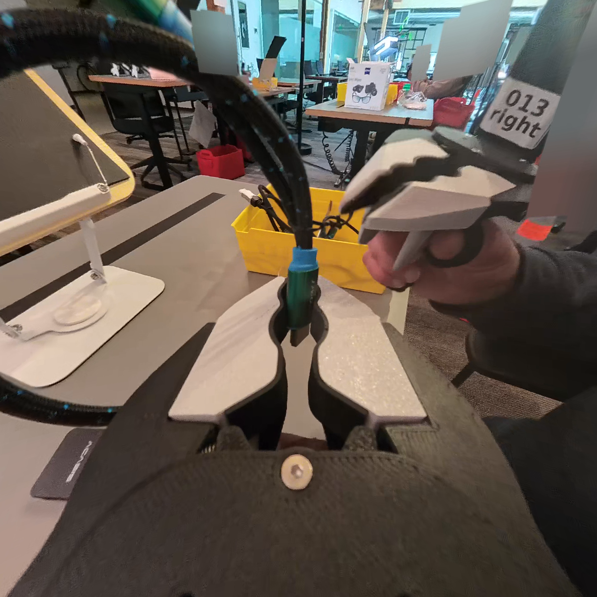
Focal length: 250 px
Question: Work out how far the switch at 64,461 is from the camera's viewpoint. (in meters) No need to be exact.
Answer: 0.25 meters

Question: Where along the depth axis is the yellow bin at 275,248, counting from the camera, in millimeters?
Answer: 436 millimeters

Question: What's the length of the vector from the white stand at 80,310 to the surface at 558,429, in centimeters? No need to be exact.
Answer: 61 centimeters

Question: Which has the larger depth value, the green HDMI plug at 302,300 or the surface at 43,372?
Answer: the surface at 43,372

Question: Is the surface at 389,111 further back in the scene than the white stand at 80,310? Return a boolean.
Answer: true

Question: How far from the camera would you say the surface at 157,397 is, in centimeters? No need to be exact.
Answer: 7 centimeters

